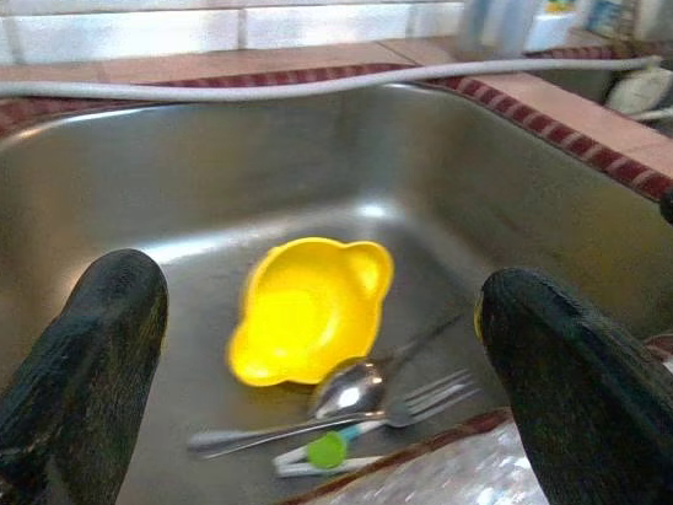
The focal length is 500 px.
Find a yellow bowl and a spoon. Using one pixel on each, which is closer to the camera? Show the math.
Yellow bowl: at (305, 310), depth ≈ 38.7 cm
Spoon: at (342, 388), depth ≈ 35.1 cm
Compare the depths: 35.1 < 38.7
Closer to the camera: spoon
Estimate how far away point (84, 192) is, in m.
0.372
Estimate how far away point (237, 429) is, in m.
0.333
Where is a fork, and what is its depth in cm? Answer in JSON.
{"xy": [434, 397], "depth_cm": 36.5}
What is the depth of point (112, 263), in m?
0.092
